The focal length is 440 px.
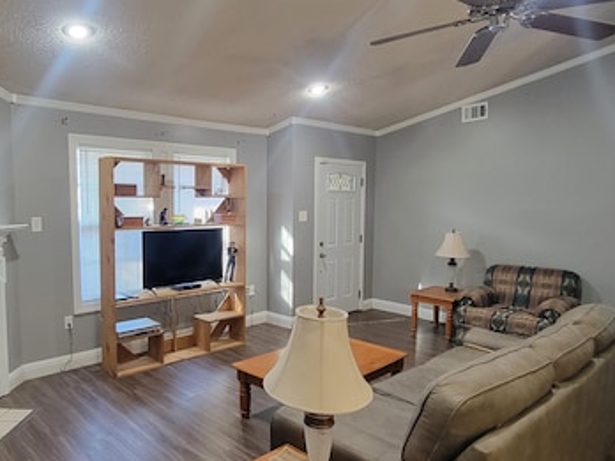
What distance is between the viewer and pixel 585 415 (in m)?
2.17

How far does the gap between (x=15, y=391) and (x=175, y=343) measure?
147cm

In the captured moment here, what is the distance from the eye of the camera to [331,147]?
581cm

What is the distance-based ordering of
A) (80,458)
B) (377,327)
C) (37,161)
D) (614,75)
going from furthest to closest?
(377,327), (614,75), (37,161), (80,458)

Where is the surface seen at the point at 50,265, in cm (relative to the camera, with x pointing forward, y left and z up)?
(370, 232, -32)

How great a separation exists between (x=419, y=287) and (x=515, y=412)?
4481mm

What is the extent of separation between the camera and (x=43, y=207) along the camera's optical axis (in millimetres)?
3633

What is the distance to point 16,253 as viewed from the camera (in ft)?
11.3

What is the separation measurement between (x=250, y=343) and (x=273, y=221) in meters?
1.57

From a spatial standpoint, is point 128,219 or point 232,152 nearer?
point 128,219

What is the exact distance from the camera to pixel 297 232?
5412 mm

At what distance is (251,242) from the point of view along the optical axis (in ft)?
17.8

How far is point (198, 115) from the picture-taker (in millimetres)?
4638

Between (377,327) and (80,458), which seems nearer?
(80,458)

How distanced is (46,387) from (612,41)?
19.5 ft

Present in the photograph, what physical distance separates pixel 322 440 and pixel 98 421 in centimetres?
228

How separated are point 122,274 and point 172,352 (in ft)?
3.04

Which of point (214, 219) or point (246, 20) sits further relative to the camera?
point (214, 219)

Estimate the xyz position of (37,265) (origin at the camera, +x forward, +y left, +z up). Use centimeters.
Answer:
(362, 238, -31)

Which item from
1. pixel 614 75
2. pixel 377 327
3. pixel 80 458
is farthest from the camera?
pixel 377 327

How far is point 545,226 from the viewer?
5.18 m

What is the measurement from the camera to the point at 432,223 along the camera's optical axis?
602 centimetres

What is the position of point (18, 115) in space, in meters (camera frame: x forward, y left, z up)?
(3.45, 2.44, 0.97)
